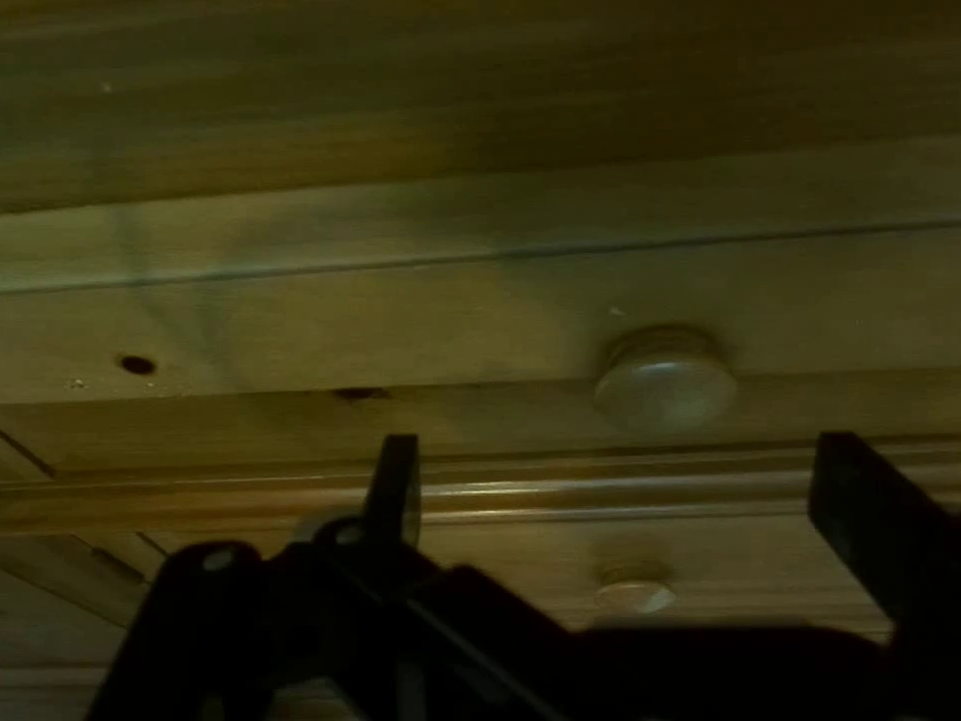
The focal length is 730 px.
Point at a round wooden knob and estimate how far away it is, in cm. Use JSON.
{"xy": [667, 384], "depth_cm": 21.9}
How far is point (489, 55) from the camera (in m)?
0.153
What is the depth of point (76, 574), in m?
0.438
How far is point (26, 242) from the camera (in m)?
0.200
